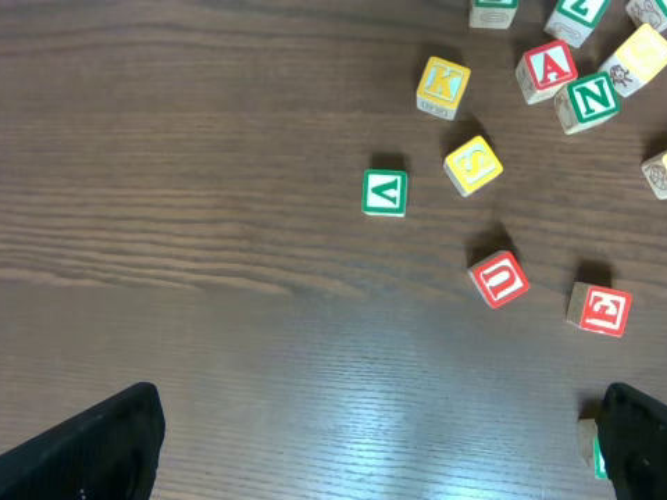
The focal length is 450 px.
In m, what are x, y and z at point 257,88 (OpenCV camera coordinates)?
(-0.059, -0.129, 0.365)

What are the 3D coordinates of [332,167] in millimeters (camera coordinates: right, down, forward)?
(0, -64, 354)

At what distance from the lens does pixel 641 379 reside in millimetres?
311

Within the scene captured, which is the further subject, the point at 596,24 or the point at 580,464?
the point at 580,464

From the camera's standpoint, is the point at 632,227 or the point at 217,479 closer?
the point at 632,227

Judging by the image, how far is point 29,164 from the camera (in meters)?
0.403

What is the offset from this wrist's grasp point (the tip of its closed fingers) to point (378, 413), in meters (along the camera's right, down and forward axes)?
(0.027, 0.093, 0.253)

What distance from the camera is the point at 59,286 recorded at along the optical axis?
398mm

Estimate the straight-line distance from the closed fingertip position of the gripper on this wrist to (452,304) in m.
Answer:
0.256

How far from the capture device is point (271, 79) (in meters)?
0.363

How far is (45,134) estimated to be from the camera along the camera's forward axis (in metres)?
0.400

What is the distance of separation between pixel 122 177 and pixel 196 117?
7.9 cm

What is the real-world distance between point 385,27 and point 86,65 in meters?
0.250

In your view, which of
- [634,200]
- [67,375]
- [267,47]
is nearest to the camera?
[634,200]

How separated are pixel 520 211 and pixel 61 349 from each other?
0.389m

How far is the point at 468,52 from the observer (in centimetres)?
33.4

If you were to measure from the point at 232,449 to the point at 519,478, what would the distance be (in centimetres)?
22.5

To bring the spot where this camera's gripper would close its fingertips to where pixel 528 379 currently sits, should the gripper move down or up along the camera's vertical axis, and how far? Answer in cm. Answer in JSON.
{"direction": "down", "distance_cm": 6.4}

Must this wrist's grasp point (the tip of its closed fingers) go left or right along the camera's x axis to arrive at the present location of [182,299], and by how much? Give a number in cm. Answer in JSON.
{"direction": "left", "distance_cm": 12.9}

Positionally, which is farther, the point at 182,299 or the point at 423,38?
the point at 182,299

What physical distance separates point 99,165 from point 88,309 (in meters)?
0.119

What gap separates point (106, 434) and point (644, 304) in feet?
1.154

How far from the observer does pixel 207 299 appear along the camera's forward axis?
374 millimetres

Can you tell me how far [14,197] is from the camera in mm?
405

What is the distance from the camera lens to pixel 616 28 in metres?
0.313

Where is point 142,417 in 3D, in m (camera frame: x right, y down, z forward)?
(-0.038, 0.034, 0.094)

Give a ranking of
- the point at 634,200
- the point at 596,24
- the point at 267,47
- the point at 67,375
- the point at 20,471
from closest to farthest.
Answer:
1. the point at 20,471
2. the point at 596,24
3. the point at 634,200
4. the point at 267,47
5. the point at 67,375
